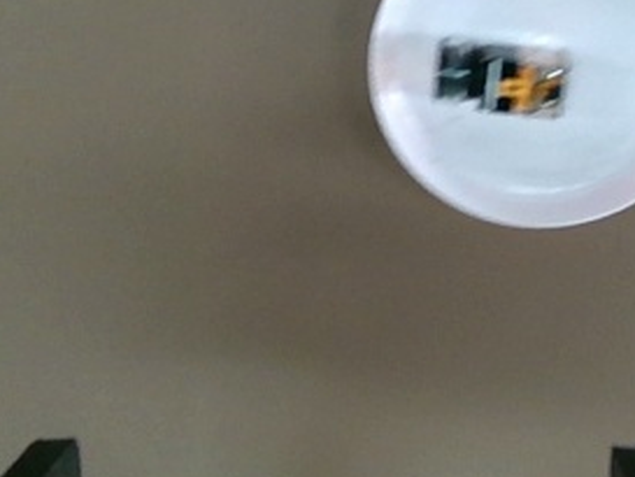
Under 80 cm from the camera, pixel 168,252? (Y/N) Y
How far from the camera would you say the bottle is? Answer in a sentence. I can't answer that: there isn't a bottle in the photo.
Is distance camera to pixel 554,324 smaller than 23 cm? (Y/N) N
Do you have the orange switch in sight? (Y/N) Y
